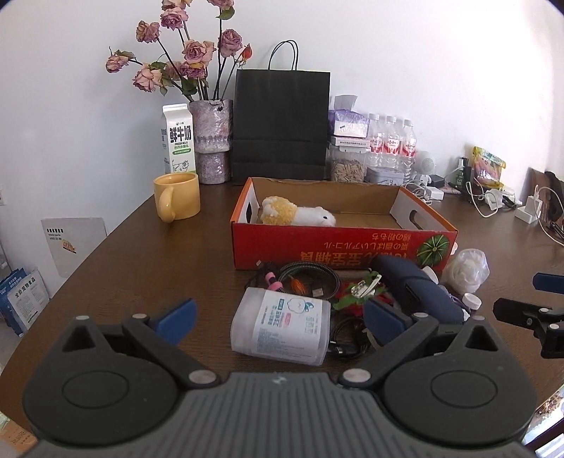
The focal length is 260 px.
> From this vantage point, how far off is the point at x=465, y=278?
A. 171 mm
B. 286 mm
B.
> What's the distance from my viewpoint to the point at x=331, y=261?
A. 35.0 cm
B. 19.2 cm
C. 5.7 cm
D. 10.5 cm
A.
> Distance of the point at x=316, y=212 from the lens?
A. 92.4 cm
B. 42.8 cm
B.
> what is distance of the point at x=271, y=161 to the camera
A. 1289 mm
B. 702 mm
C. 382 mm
B.
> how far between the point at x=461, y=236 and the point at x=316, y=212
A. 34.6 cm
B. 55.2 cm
A.
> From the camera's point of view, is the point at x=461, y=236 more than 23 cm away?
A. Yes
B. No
A.
